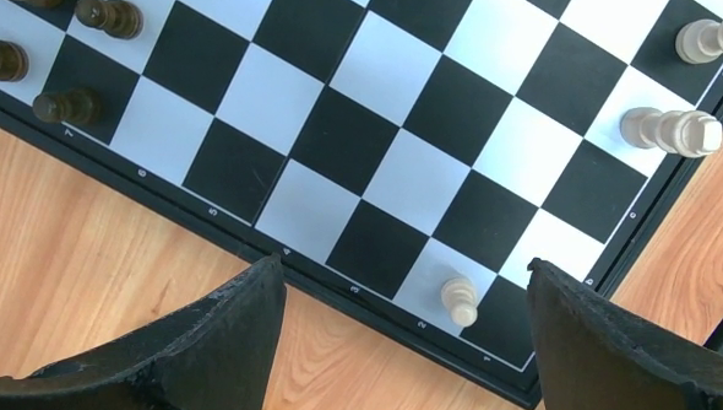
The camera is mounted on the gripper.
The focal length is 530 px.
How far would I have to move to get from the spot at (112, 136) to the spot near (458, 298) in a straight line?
16.7 centimetres

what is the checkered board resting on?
the checkered board is on a light wooden surface.

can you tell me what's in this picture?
a robot gripper's two dark fingers reach over a chessboard on a wooden surface, with a few pale and dark brown chess pieces on it.

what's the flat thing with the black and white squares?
a chessboard

